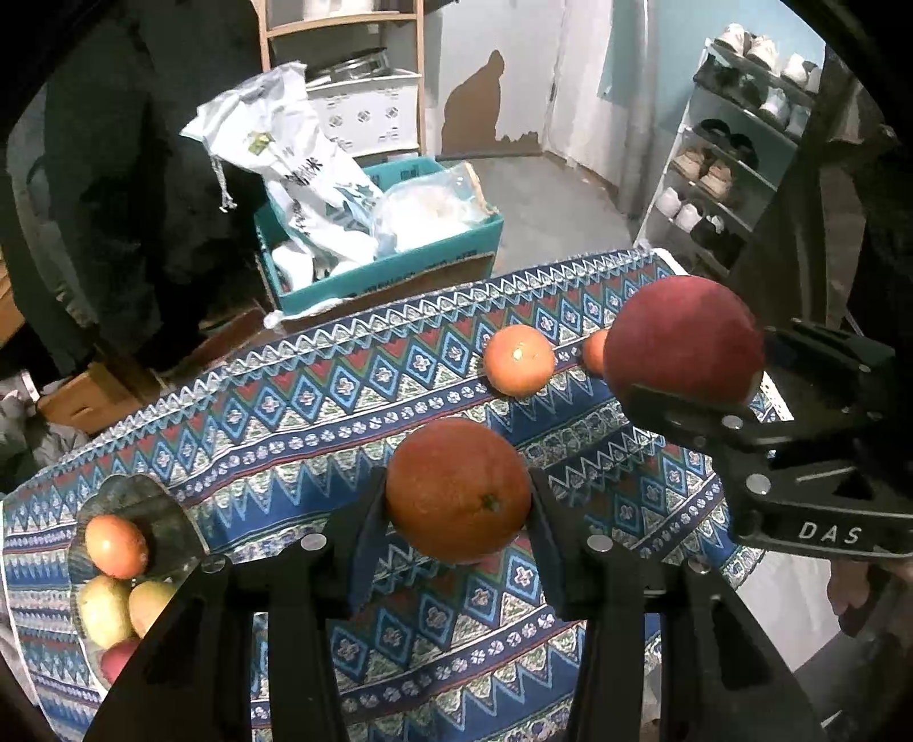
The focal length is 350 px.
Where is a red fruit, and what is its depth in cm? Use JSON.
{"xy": [457, 485], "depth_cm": 8.9}
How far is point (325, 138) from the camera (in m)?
0.436
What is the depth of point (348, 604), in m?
0.061
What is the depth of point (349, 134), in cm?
51.0
